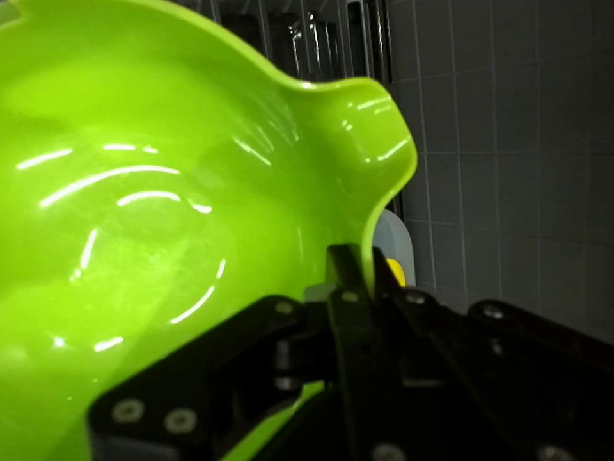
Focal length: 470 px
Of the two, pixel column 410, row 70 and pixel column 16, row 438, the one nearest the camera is pixel column 16, row 438.
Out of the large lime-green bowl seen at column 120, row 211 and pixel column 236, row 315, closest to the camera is pixel column 236, row 315.
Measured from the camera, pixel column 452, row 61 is 57.5 centimeters away.
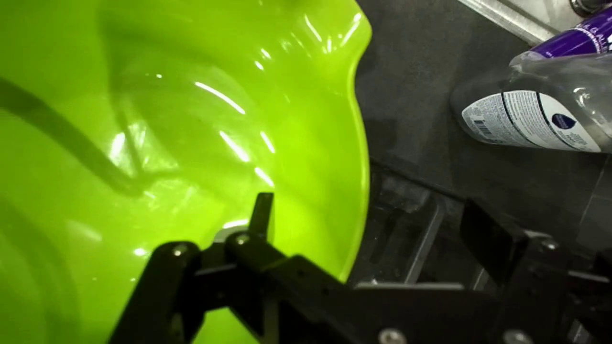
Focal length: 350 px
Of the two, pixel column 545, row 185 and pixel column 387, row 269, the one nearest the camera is pixel column 387, row 269.
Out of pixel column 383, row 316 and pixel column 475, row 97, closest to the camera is pixel column 383, row 316.
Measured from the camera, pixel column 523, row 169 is 39.8 centimeters away.
